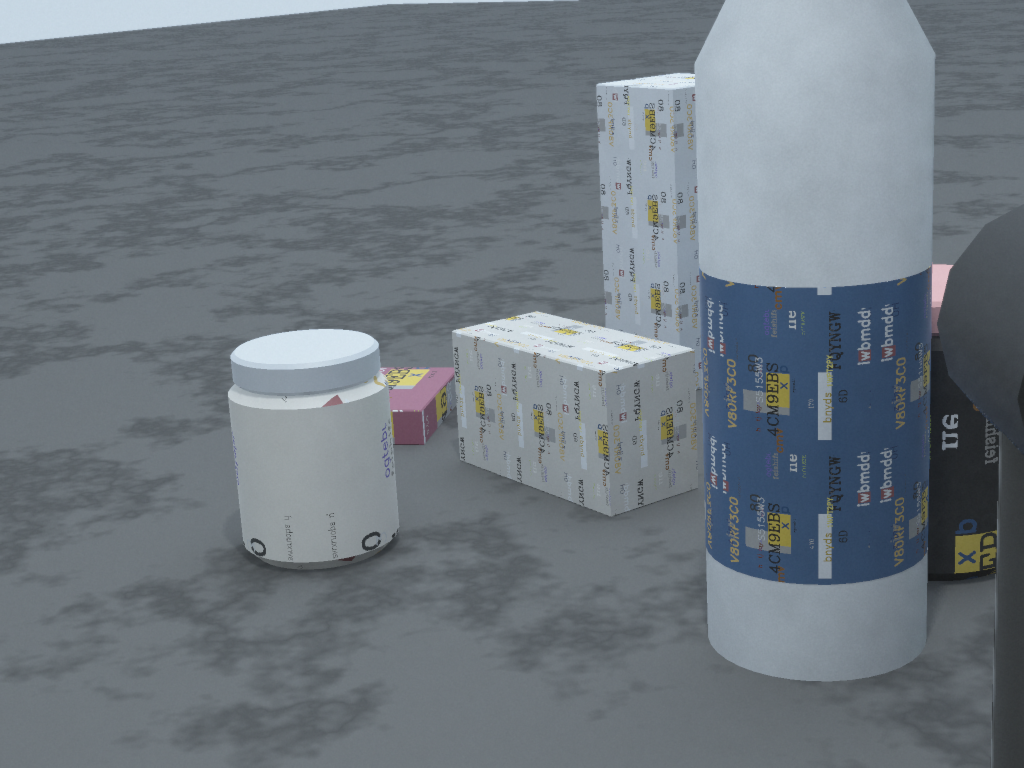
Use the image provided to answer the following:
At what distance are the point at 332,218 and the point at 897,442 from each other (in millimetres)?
1182

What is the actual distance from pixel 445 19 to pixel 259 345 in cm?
486.7

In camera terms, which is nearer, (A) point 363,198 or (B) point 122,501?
(B) point 122,501

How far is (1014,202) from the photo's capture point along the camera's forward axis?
1.602 m

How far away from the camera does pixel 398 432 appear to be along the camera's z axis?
0.947 metres

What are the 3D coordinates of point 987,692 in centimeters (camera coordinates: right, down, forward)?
(17.8, 11.6, 61.4)

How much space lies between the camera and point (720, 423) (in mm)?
627

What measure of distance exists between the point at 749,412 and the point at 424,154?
63.71 inches

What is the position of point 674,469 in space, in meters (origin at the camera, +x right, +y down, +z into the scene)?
(0.083, 0.044, 0.836)

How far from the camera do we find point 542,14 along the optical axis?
215.26 inches

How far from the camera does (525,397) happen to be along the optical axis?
0.852 metres

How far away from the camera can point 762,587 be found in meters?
0.629

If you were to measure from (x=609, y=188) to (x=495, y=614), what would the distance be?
0.397 meters

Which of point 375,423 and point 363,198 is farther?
point 363,198

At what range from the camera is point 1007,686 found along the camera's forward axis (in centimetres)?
40.6

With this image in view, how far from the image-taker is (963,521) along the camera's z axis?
70.3cm

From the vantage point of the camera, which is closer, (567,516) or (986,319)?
(986,319)
